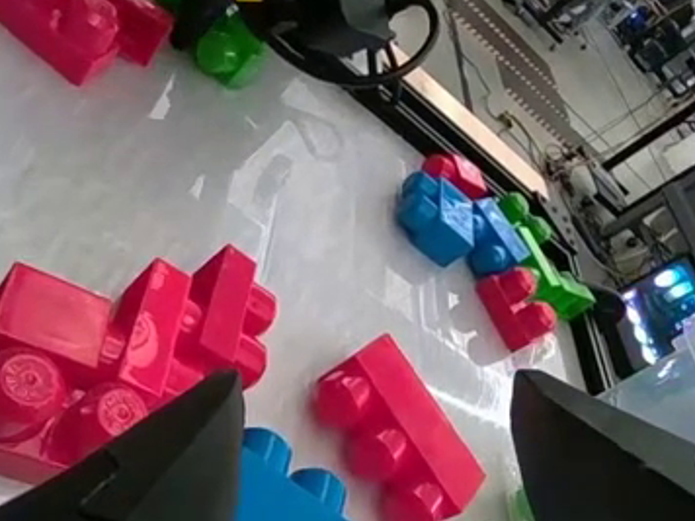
Query: the red block at pixel 399,434 or the blue block at pixel 291,518 nearer to camera
Reply in plain English.
Result: Closer: the blue block
Query: point 332,332 or point 229,361 nearer to camera
Reply in plain English.
Result: Closer: point 229,361
Query: point 161,504 or point 455,22 nearer to camera
Reply in plain English.
Result: Closer: point 161,504
Query: point 553,164 or point 364,145 nearer to camera
Reply in plain English.
Result: Closer: point 364,145
Query: What is the true 3D distance from the red block at pixel 399,434 to point 516,20 in centimetres? Round it. Reply in plain English.
Result: My estimate is 533 centimetres.
